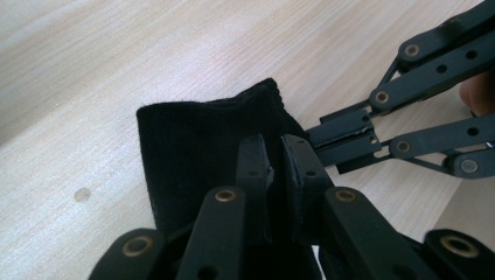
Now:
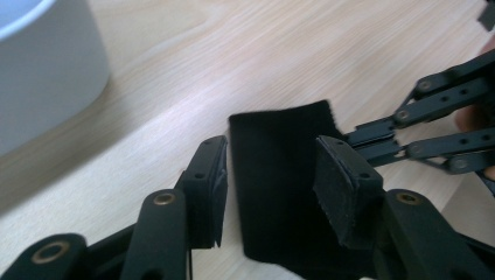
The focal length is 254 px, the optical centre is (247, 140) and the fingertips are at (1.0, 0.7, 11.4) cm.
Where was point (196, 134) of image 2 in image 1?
[100, 140]
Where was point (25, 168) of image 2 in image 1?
out of view
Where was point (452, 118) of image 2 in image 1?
[458, 91]
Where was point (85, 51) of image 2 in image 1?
out of view
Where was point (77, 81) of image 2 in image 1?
out of view
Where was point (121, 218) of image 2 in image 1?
out of view
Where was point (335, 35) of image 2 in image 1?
out of view
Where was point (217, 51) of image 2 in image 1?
[128, 23]
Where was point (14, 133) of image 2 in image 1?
out of view
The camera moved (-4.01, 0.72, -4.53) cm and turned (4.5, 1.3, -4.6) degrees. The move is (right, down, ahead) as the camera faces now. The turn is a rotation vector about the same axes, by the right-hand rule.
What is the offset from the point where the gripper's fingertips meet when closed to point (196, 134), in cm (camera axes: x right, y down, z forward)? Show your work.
Match in image 1: (100, 140)
Lens distortion: small
Corrected for the turn = (100, 140) rotated by (-4.5, -1.3, 4.6) degrees = (92, 148)
Disparity in x = 92 - 196 = -104 px
Pixels from centre = 92 - 247 = -155 px
Depth = (focal length * move right - pixels from centre * move ahead) / disparity = (254 * (-4.01) - (-155) * (-4.53)) / (-104) = (-1018.54 - 702.15) / (-104) = -1720.69 / (-104) = 16.5 cm
Right of the camera = (x - centre x) * depth / focal length = (196 - 247) * 16.5 / 254 = -3.3 cm
Down from the camera = (y - centre y) * depth / focal length = (134 - 140) * 16.5 / 254 = -0.4 cm
Offset = (right, down, depth) - fingertips = (-3.3, -0.4, 16.5) - (1.0, 0.7, 11.4) = (-4.3, -1.1, 5.1) cm
If I closed now, would that point be between the fingertips? no
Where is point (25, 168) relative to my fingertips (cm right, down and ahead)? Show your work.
Match in image 1: out of view, so can't triangulate
Depth by eye: about 13.2 cm
Right of the camera: about -11.7 cm
Down from the camera: about 1.5 cm
Offset = (right, down, depth) - fingertips = (-11.7, 1.5, 13.2) - (1.0, 0.7, 11.4) = (-12.7, 0.8, 1.8) cm
If I closed now, would that point be between the fingertips? no
